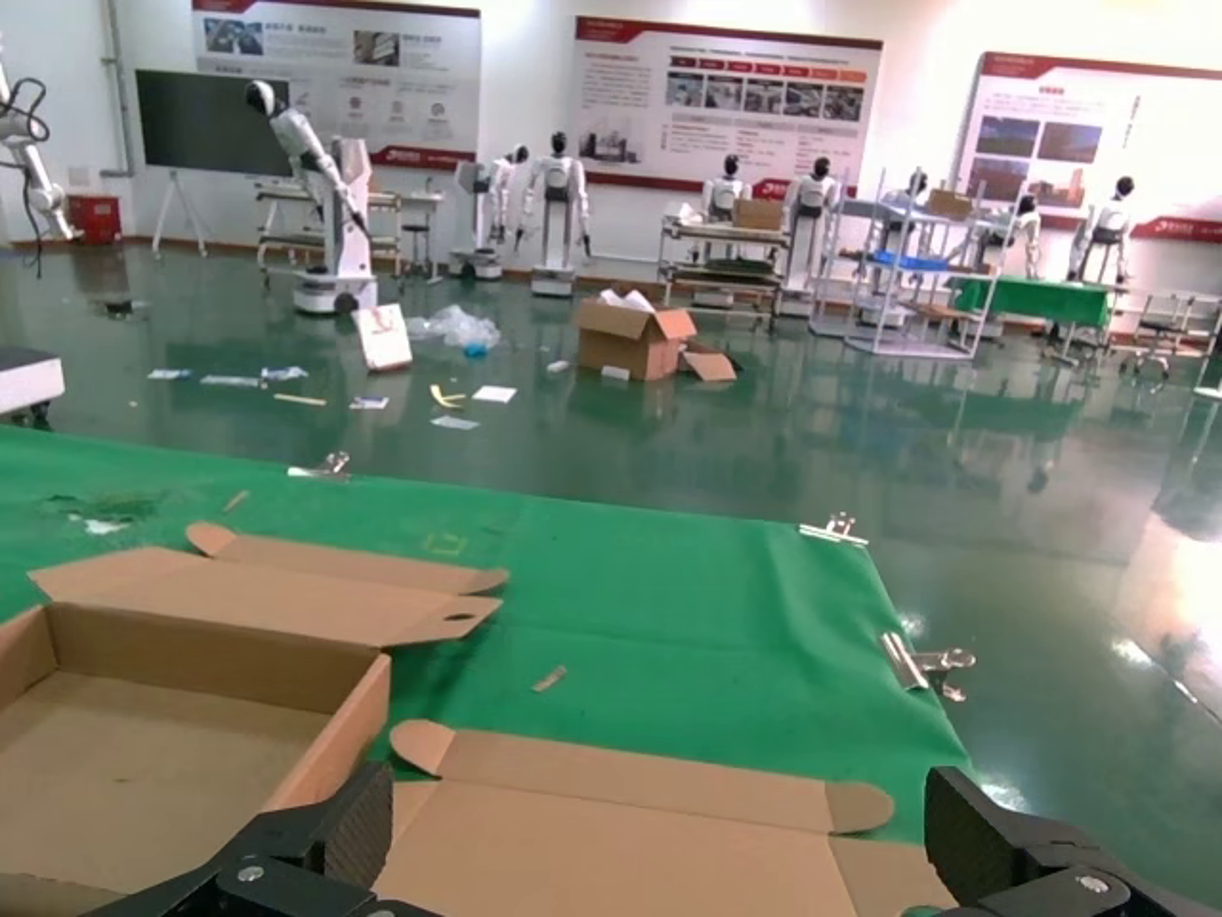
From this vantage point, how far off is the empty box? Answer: 446mm
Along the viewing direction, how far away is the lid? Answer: 455mm
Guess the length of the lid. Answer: 303mm
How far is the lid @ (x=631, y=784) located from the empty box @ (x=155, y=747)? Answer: 288mm
